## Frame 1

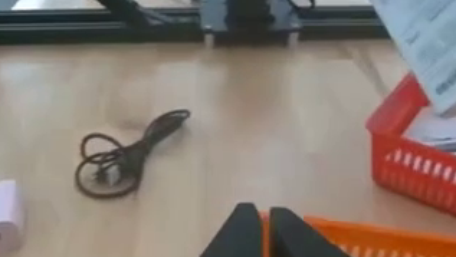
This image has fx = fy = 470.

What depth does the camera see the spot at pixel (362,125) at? Estimated at 457 mm.
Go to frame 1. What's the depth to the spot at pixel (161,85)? That's 520 mm.
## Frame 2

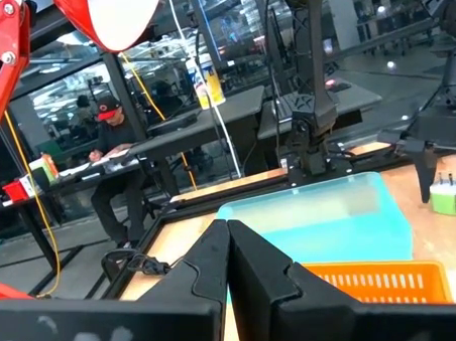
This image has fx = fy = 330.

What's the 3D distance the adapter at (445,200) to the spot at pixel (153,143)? I get 852 mm.
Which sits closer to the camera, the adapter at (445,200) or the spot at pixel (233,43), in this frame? The adapter at (445,200) is nearer the lens.
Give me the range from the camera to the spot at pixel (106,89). 3339 mm.
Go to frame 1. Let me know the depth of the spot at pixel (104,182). 377 mm, roughly.
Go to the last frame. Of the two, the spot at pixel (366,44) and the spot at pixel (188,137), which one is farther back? Farther: the spot at pixel (366,44)
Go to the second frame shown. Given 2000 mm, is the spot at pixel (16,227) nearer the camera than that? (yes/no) no
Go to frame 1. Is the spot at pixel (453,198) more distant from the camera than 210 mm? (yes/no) yes
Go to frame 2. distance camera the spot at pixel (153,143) It's about 1103 mm away.
